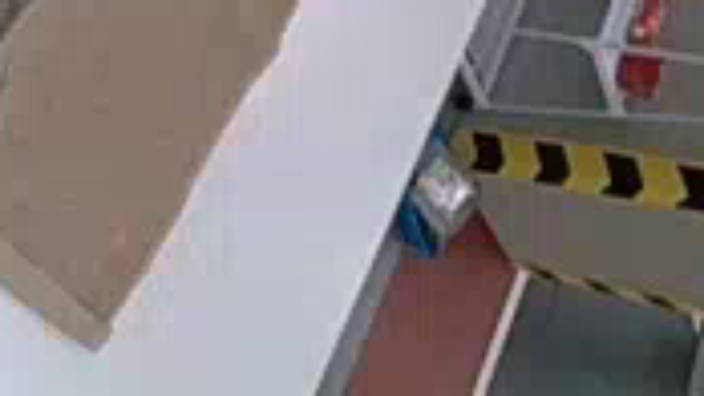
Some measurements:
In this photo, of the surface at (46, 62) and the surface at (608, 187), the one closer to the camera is the surface at (46, 62).
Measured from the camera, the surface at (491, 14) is 8 feet away.
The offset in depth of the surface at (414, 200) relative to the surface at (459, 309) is -2 feet.
